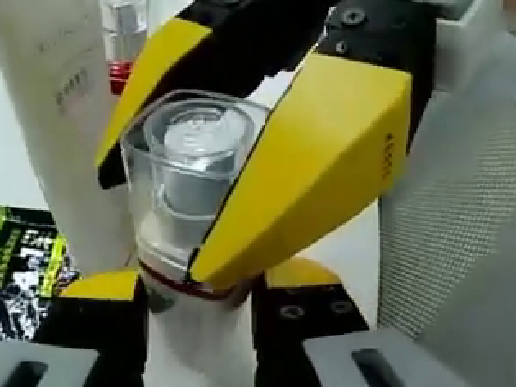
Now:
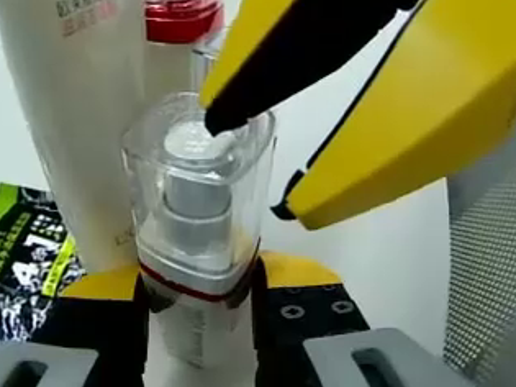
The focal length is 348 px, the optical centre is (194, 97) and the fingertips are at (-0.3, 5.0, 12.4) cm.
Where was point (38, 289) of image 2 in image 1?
[37, 293]
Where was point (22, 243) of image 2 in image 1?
[17, 255]
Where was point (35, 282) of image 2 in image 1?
[33, 287]
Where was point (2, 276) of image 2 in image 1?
[5, 285]
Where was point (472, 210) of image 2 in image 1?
[399, 208]
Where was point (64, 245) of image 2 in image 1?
[54, 250]
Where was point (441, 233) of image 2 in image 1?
[371, 229]
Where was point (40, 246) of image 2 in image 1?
[33, 256]
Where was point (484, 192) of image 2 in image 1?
[409, 192]
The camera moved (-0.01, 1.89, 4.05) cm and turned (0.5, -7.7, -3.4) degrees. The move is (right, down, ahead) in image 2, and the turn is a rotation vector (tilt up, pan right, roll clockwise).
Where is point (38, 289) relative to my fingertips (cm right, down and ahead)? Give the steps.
In image 1: (37, 293)
Lens distortion: too large to triangulate
Estimated depth ≈ 14.5 cm
Right of the camera ≈ -8.0 cm
Down from the camera ≈ 9.8 cm
From the fingertips = (right, down, depth) - fingertips = (-8.0, 9.8, 14.5) - (-0.3, 5.0, 12.4) = (-7.7, 4.8, 2.1) cm
Between the fingers? no
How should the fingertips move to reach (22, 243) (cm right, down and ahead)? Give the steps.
In image 1: (17, 255)
Lens distortion: too large to triangulate
Estimated depth ≈ 16.9 cm
Right of the camera ≈ -9.9 cm
Down from the camera ≈ 8.4 cm
From the fingertips = (right, down, depth) - fingertips = (-9.9, 8.4, 16.9) - (-0.3, 5.0, 12.4) = (-9.6, 3.4, 4.5) cm
Between the fingers? no
